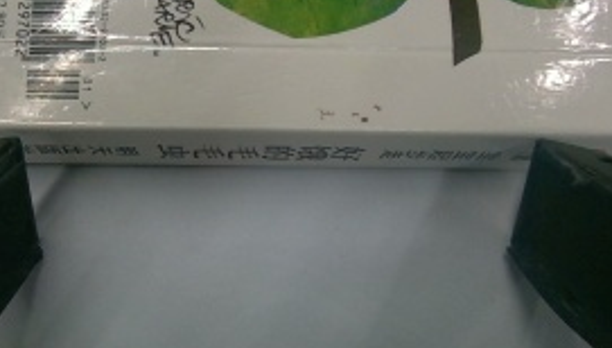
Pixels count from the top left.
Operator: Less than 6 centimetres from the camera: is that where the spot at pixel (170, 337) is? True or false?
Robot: false
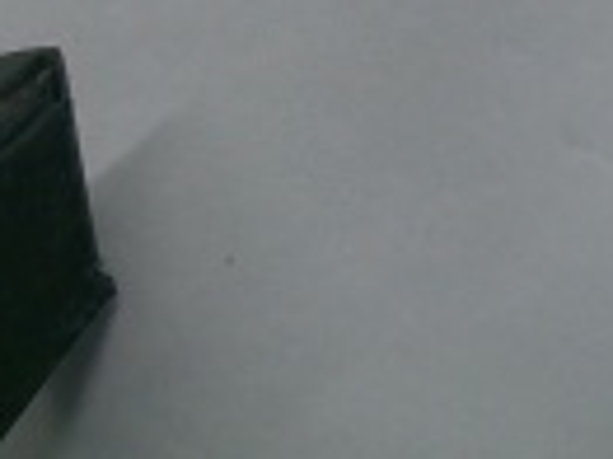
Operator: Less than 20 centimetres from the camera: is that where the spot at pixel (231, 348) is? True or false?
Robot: true
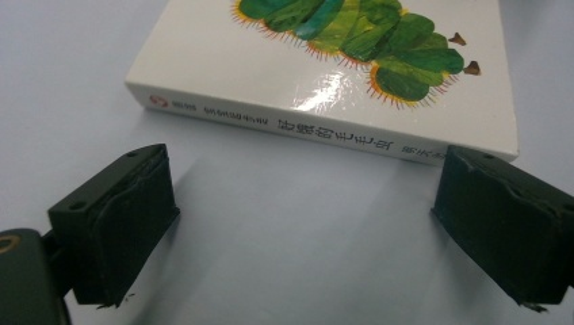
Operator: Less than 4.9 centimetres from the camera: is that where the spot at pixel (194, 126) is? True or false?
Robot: false
